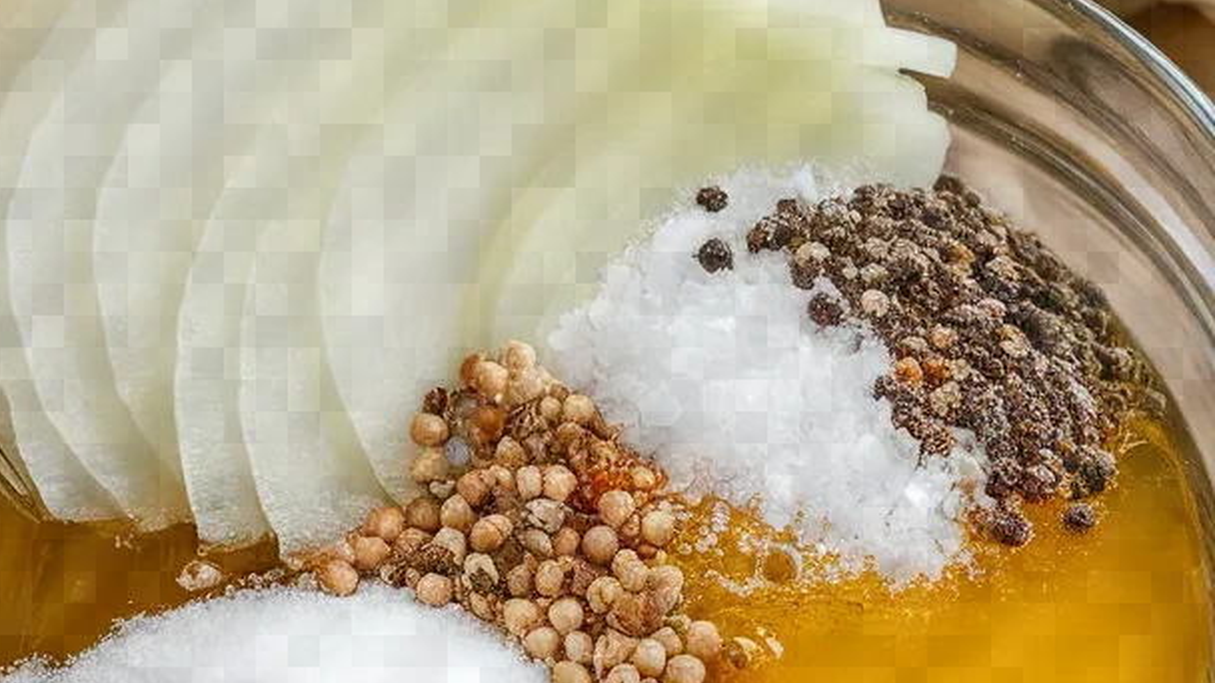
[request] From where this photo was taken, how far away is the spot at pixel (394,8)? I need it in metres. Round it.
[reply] ~0.31 metres
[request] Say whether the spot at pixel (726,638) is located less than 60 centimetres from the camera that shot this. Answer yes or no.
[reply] Yes
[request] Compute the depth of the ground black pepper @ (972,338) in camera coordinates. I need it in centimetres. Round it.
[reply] ~31 centimetres
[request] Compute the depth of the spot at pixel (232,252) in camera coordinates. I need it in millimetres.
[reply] ~299 millimetres
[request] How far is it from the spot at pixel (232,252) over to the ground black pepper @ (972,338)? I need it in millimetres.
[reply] ~57 millimetres
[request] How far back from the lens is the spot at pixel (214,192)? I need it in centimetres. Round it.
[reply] ~30 centimetres
